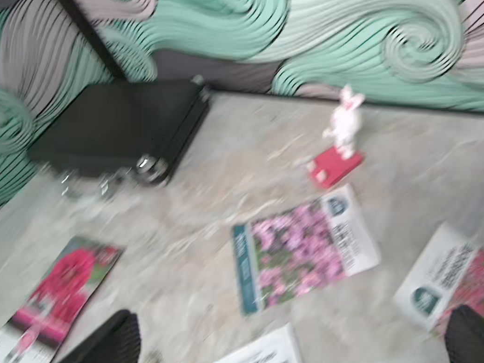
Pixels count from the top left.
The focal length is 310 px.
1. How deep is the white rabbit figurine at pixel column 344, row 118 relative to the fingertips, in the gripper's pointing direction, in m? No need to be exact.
~0.34 meters.
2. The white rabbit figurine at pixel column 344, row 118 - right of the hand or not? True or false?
True.
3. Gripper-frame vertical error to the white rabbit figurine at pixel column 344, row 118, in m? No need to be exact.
Down by 0.07 meters.
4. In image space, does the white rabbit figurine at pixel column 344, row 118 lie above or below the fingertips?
Above.
